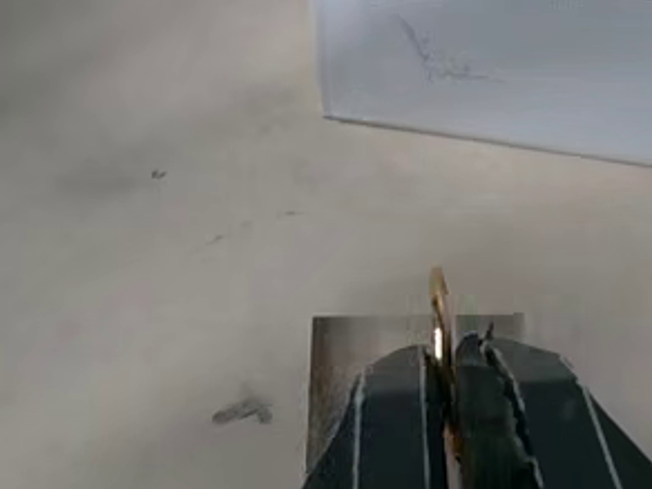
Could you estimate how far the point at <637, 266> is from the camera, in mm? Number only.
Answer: 143
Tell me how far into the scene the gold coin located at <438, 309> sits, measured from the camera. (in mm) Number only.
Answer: 116
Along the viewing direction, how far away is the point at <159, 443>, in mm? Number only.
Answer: 126
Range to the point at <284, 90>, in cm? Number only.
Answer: 17.1
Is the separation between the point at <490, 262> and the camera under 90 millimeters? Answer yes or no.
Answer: no
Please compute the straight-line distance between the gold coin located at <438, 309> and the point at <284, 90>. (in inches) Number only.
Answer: 2.8
